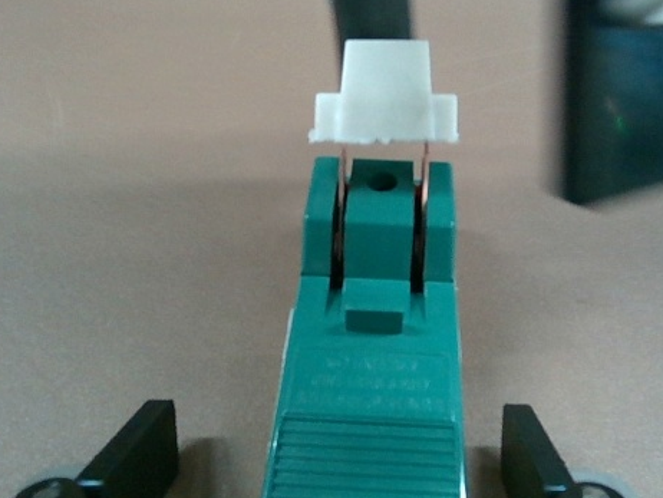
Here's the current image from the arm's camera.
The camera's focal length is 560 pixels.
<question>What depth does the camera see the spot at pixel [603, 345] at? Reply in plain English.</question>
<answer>From where the picture was taken, the spot at pixel [603, 345] is about 172 millimeters away.</answer>
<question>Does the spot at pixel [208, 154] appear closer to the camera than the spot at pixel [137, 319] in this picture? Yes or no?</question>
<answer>no</answer>
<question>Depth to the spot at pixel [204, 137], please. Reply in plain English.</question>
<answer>The spot at pixel [204, 137] appears at a camera distance of 256 millimeters.</answer>
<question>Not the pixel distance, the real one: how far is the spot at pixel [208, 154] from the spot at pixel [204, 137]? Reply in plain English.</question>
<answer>distance from the spot at pixel [208, 154] to the spot at pixel [204, 137] is roughly 14 millimeters</answer>
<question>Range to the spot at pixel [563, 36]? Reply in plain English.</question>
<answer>The photo places the spot at pixel [563, 36] at a depth of 110 millimeters.</answer>
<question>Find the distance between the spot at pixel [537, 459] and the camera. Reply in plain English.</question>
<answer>The camera sees the spot at pixel [537, 459] at a depth of 119 millimeters.</answer>
